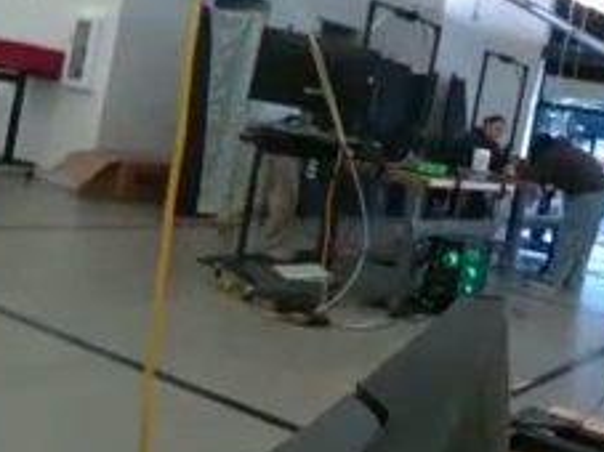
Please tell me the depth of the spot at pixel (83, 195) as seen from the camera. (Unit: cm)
687.7 cm.
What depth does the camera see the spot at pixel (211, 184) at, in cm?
590.5 cm.
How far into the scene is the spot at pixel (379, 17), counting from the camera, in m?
5.798 m.
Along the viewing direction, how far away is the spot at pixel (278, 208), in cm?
546.4 cm.
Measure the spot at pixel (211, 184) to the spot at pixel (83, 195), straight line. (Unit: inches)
54.3 in.
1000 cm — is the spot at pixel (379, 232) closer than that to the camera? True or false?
True.
